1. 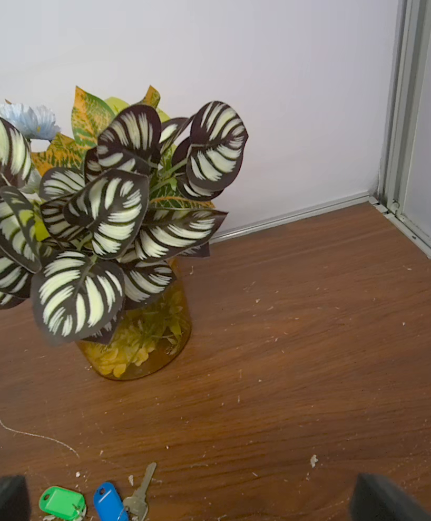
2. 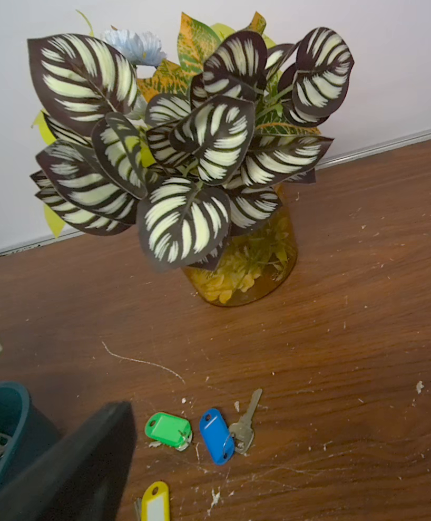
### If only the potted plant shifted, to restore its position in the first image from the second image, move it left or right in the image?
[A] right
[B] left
[B]

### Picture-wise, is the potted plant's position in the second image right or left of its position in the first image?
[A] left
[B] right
[B]

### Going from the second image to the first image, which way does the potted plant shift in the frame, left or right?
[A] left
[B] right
[A]

